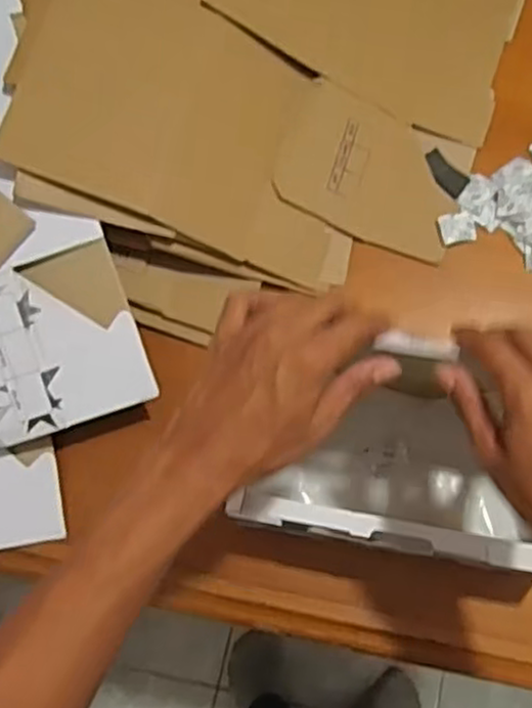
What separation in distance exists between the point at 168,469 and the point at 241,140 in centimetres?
41.9

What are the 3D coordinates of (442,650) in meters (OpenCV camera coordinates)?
(0.164, 0.274, 0.655)

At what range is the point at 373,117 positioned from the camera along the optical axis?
0.757 metres

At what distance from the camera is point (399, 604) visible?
2.168 feet

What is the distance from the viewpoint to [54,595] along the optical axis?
37.6 centimetres

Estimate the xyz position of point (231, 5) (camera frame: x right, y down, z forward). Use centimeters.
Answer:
(-3.0, -33.3, 72.4)

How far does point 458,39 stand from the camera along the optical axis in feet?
2.594

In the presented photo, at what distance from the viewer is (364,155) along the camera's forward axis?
2.443 feet

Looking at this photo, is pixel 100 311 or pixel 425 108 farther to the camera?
pixel 425 108

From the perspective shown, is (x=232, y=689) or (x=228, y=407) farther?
(x=232, y=689)

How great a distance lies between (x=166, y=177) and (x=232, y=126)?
8.4 cm

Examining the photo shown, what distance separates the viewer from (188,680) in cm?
135.9

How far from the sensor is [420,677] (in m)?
1.320

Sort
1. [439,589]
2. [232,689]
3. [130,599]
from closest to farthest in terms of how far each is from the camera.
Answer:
1. [130,599]
2. [439,589]
3. [232,689]

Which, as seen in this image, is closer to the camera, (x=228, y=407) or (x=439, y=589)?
(x=228, y=407)

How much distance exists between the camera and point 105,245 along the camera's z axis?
0.671 m

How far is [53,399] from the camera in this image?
0.661 metres

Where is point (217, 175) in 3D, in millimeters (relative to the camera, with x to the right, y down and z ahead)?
(-44, -169, 713)

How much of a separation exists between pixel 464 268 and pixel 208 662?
962 mm

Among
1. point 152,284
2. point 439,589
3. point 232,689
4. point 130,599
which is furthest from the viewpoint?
point 232,689

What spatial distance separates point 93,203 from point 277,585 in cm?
38.1

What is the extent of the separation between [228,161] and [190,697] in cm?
104.2

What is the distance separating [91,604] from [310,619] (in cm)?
33.6
